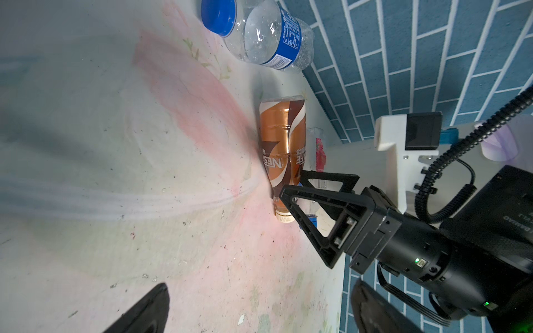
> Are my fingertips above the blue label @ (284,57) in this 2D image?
no
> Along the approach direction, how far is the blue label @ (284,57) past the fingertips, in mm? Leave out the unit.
206
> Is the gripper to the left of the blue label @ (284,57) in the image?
yes
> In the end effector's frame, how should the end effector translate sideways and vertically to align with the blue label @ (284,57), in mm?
right: 33 and up: 113
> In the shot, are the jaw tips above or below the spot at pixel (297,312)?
above
